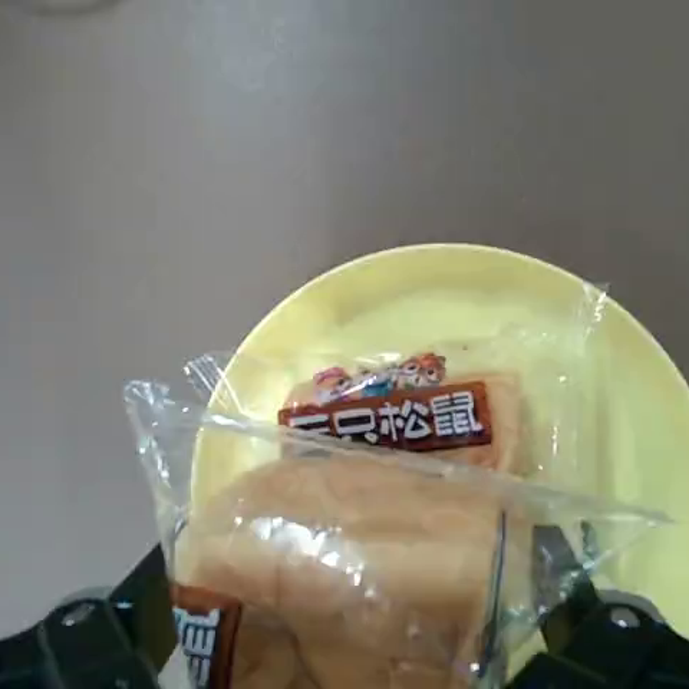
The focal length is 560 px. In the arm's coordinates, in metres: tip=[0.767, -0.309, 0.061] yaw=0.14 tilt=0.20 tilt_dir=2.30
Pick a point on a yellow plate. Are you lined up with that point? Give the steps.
Yellow plate: pixel (656, 475)
Spot straight below the gripper: (372, 533)
Offset right in the picture ≈ 0.092 m
Offset up in the picture ≈ 0.008 m
Picture right, in the arm's axes = (cos(yaw), sin(yaw)) = (cos(0.14), sin(0.14)) = (0.990, 0.140)
Picture up, in the arm's axes = (-sin(yaw), cos(yaw)) = (-0.140, 0.990)
Move = offset right * picture right + offset up * picture up = 0.092 * (0.990, 0.140) + 0.008 * (-0.140, 0.990) = (0.090, 0.021) m
New position = tip + move = (0.767, -0.309) + (0.090, 0.021) = (0.857, -0.288) m
Length of the move = sqrt(0.090^2 + 0.021^2) = 0.092 m
Lined up (within 0.02 m)? 0.092 >= 0.02, so no
